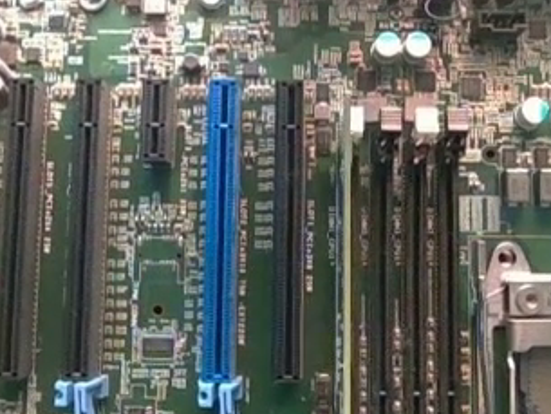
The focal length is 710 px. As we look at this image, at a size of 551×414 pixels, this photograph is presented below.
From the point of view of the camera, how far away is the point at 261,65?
0.228 metres

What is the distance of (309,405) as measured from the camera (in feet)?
0.718

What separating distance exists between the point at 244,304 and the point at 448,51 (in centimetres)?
10.4

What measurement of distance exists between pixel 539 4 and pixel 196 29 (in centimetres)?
11.3

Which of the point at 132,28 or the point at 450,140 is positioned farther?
the point at 132,28

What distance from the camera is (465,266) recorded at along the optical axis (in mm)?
220

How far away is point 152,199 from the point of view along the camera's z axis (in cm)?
22.6

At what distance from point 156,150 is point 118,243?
0.031 m

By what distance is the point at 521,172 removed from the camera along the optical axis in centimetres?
21.7

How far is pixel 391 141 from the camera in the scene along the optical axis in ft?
0.690

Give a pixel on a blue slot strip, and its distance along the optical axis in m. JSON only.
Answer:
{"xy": [219, 228], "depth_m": 0.218}

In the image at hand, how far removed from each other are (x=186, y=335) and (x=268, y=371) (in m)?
0.027

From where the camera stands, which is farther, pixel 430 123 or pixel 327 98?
pixel 327 98

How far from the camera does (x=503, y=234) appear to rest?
22.1cm

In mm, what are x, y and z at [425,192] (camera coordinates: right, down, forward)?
(47, -5, 221)

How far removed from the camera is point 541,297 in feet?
0.699

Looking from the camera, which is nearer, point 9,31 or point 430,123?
point 430,123

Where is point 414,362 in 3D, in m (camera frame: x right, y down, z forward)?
(0.043, 0.047, 0.217)

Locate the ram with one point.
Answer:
(347, 319)
